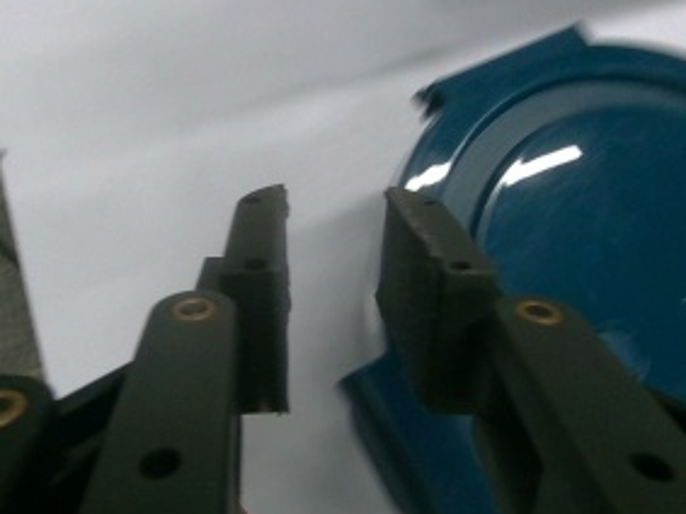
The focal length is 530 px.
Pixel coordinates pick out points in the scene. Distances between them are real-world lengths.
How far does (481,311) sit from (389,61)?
147mm

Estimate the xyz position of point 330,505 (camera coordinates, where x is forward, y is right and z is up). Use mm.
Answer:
(158, -4, -74)

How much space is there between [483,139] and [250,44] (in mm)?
94

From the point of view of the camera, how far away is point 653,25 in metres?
0.241

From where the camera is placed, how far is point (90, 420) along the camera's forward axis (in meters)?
0.068

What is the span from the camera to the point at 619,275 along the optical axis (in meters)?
0.151

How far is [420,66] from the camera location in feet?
0.675

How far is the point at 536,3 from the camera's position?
228mm

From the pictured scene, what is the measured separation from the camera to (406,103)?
20.0 cm

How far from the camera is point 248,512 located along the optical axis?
0.501 ft

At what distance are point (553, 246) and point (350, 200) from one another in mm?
68

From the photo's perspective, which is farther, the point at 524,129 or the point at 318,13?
the point at 318,13

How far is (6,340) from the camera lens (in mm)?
783

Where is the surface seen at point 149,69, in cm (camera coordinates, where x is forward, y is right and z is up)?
(17.9, -6.9, 6.7)

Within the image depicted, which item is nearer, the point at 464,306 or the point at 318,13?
the point at 464,306

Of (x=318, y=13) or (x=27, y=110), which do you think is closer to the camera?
(x=27, y=110)

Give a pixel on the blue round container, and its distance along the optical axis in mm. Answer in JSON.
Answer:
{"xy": [636, 255], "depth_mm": 152}

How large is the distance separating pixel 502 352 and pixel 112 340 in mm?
123
